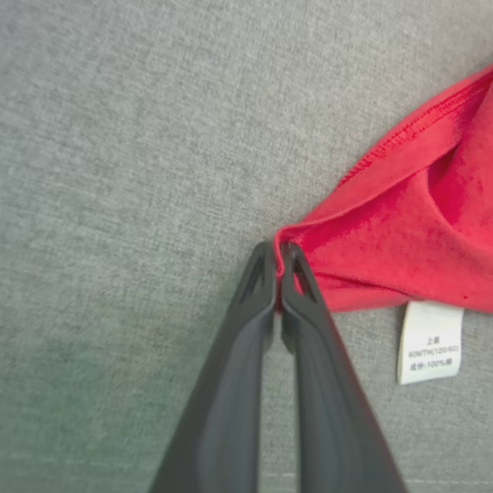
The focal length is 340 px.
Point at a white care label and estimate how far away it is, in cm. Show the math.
Pixel: (431, 342)
Edges: (428, 380), (432, 302)
Apparent size = √((432 − 428)² + (380 − 302)²) = 78 px
True size ≈ 2.8 cm
Depth = focal length × true size / apparent size = 340 × 2.8 / 78 = 12.2 cm
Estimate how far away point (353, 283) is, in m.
0.117
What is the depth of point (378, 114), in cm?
13.1
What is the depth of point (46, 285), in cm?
8.4
